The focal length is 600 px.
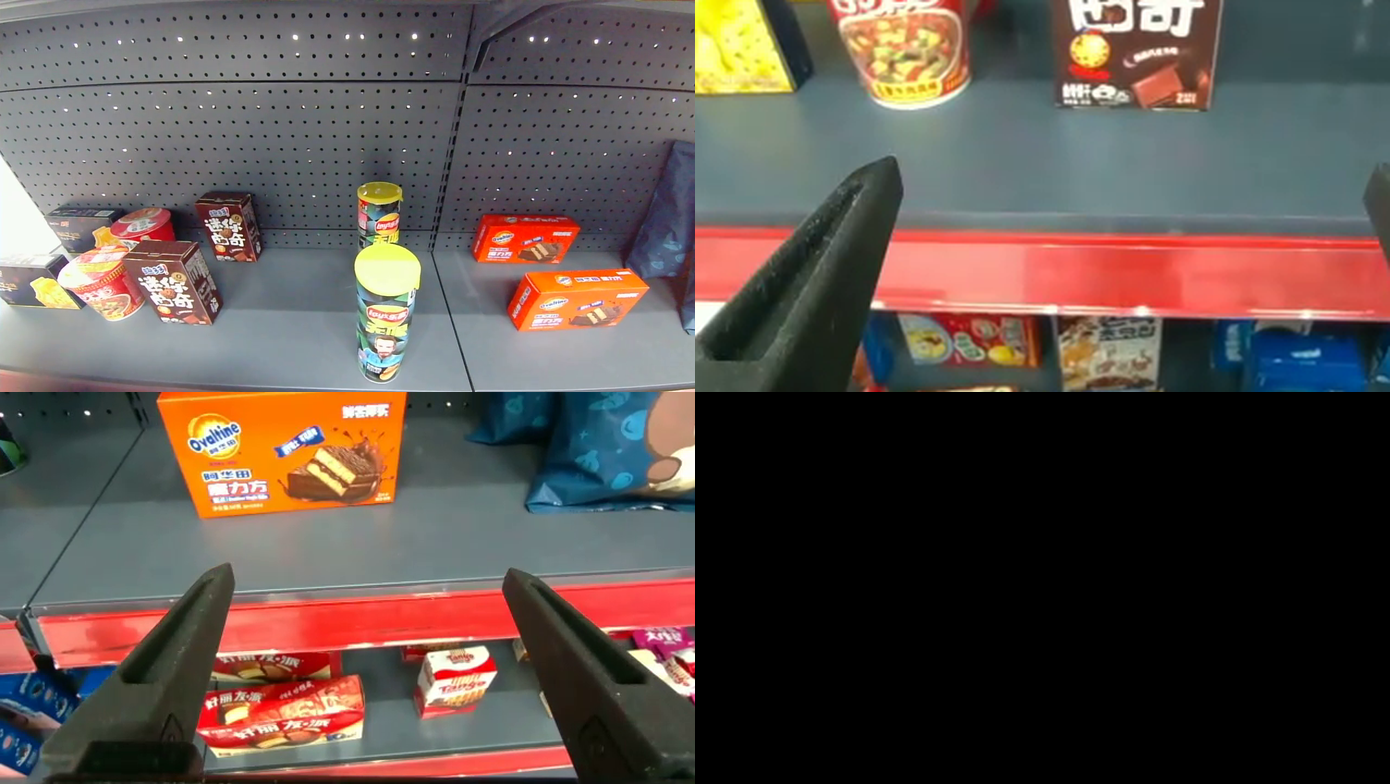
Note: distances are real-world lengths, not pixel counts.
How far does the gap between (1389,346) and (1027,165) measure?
1.712ft

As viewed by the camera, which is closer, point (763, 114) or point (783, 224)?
point (783, 224)

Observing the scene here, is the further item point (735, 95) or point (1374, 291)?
point (735, 95)

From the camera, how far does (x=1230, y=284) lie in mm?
285

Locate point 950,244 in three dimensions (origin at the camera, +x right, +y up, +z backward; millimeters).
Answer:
(-45, -24, -296)

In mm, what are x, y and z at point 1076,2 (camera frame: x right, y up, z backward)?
(18, 100, -315)

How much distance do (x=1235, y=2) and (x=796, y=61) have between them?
1.037 ft

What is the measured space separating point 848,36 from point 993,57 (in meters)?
0.101

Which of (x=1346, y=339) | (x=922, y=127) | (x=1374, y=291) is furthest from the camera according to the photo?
(x=1346, y=339)

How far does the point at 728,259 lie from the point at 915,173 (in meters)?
0.102

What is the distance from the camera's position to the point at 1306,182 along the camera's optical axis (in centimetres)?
29.4

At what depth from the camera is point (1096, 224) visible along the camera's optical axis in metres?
0.290

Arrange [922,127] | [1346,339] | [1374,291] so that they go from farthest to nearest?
[1346,339] → [922,127] → [1374,291]

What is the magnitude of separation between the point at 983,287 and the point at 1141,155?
0.357 feet

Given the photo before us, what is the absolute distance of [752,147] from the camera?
357mm

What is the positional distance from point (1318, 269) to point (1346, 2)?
0.881 feet

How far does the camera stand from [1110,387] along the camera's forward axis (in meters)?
0.645

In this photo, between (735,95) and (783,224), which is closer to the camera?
(783,224)

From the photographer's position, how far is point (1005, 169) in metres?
0.322

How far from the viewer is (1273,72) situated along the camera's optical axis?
0.377 metres

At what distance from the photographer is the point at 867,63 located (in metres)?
0.358

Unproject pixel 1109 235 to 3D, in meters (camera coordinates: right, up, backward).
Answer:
(0.032, -0.019, -0.290)

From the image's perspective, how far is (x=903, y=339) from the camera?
0.725 meters
